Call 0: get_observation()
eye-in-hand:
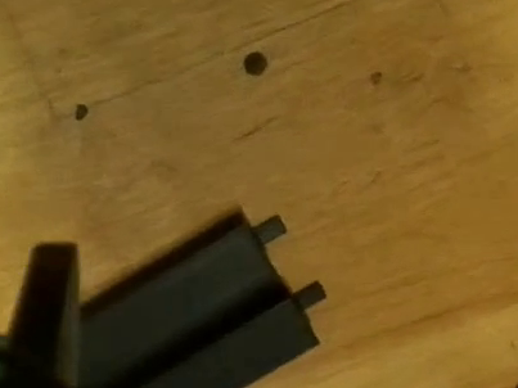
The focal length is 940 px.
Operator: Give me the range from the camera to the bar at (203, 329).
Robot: 39.0 centimetres.
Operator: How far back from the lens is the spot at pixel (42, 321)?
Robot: 12.6 centimetres.
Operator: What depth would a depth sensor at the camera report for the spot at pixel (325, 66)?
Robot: 37.1 centimetres.
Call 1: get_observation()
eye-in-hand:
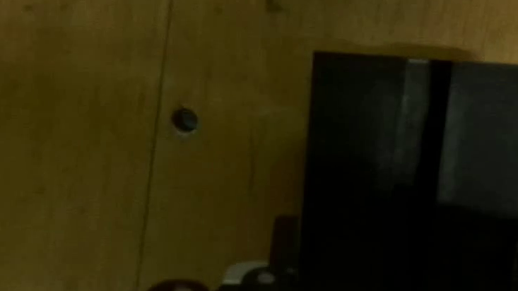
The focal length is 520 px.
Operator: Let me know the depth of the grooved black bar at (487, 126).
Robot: 14.1 centimetres.
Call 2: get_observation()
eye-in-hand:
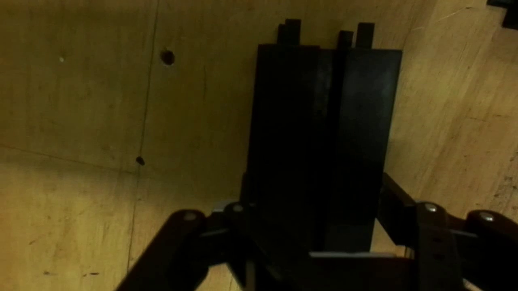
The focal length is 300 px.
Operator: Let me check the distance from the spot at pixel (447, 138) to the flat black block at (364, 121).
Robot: 8.5 centimetres.
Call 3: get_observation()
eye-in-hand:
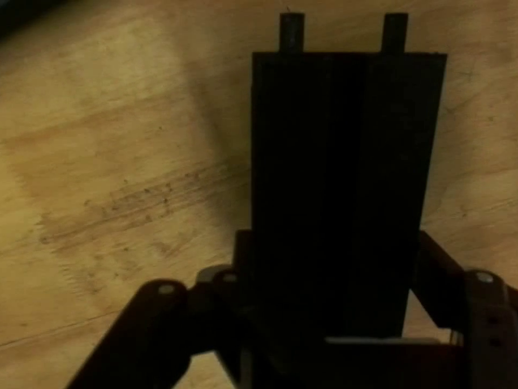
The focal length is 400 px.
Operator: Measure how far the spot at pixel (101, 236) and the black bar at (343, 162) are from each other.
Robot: 15.1 centimetres.
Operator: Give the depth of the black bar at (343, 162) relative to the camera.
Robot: 15.8 centimetres.
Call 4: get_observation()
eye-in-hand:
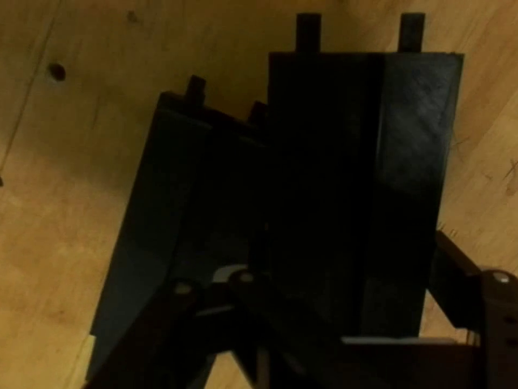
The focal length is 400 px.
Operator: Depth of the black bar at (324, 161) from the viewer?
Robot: 14.4 centimetres.
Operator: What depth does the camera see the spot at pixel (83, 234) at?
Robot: 23.8 centimetres.
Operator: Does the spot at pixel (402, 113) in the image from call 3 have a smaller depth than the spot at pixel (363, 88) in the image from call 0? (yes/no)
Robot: Yes.
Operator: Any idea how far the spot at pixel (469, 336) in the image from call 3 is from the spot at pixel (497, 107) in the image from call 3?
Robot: 16.1 centimetres.
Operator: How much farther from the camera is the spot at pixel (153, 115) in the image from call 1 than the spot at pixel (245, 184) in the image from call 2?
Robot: 3.4 centimetres.
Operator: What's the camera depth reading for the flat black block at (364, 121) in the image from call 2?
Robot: 13.9 centimetres.
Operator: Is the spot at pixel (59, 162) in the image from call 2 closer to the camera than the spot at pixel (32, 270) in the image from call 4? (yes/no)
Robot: Yes.
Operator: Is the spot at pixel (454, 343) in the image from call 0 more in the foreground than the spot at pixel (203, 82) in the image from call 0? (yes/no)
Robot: No.
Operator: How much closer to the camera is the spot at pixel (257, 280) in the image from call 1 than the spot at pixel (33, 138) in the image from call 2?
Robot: 7.8 centimetres.
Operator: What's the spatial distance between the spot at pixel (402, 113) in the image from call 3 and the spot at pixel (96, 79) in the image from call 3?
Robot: 15.2 centimetres.
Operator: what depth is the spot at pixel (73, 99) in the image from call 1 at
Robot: 18.0 centimetres.
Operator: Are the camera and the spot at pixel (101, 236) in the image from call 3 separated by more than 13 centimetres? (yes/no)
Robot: Yes.
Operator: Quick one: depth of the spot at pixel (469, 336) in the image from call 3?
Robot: 9.0 centimetres.
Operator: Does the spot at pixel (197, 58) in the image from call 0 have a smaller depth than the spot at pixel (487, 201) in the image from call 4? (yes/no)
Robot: No.
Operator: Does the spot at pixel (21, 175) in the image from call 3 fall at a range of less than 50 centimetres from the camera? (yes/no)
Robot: Yes.
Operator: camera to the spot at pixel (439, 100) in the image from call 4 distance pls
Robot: 13.3 centimetres.
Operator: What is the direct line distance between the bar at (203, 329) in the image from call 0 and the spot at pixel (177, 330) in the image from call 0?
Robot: 1.1 centimetres.
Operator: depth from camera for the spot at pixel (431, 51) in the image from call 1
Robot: 17.5 centimetres.
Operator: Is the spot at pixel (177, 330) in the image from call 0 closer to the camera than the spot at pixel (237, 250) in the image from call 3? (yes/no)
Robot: No.
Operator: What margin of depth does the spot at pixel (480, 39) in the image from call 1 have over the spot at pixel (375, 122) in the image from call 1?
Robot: 2.9 centimetres.
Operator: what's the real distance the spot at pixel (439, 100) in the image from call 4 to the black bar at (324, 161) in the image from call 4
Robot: 4.4 centimetres.
